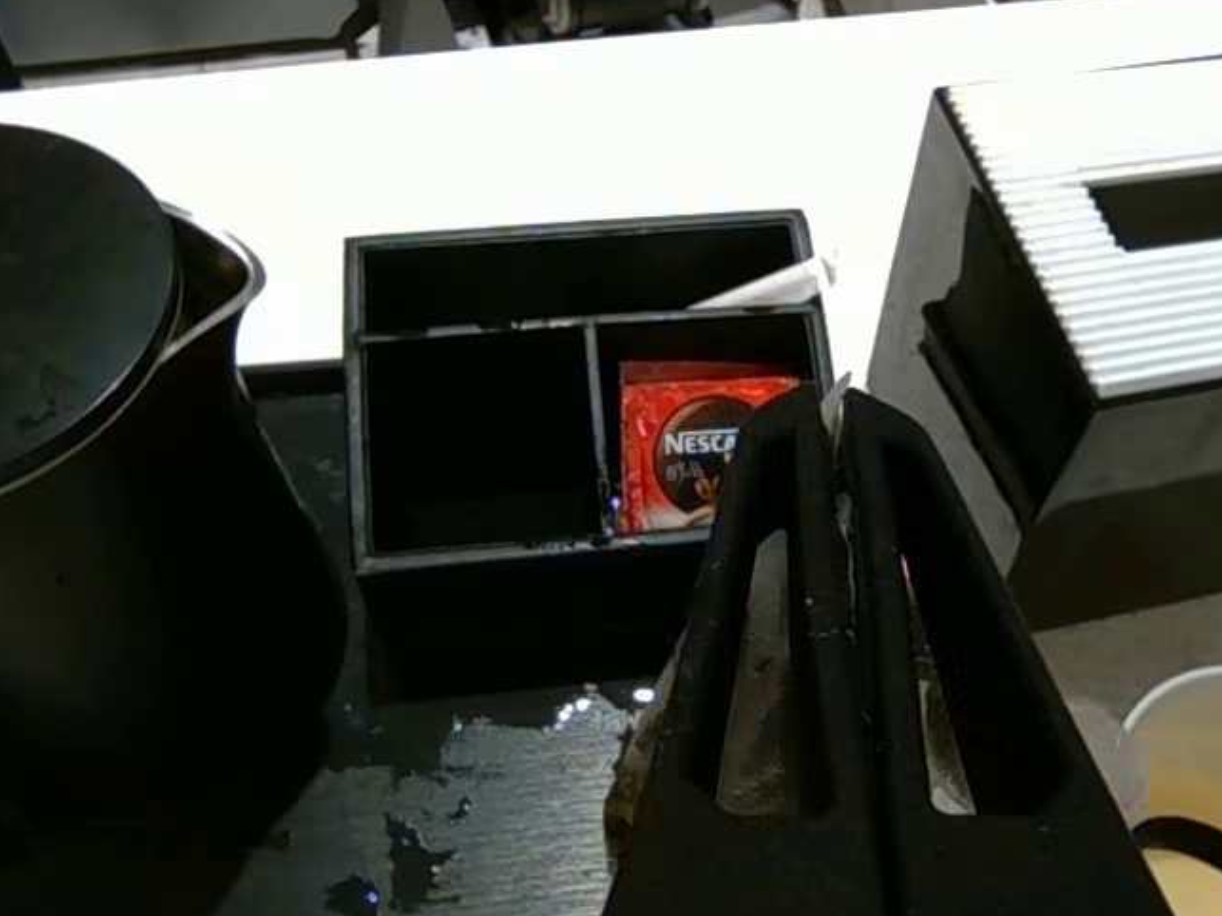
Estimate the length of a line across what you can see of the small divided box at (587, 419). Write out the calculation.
Physical span ≈ 15.9 cm
Opposite edges: (576, 225), (603, 675)
Span in the image = sqrt((603 - 576)^2 + (675 - 225)^2) = 451 px
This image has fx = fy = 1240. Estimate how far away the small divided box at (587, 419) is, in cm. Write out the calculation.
Depth = focal length * physical span / span in the image = 1240 * 15.9 / 451 = 43.7 cm
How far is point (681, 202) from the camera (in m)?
0.566
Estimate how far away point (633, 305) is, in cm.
46.0
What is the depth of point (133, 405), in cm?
28.0
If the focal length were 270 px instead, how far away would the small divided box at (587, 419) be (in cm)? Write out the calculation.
Depth = focal length * physical span / span in the image = 270 * 15.9 / 451 = 9.5 cm
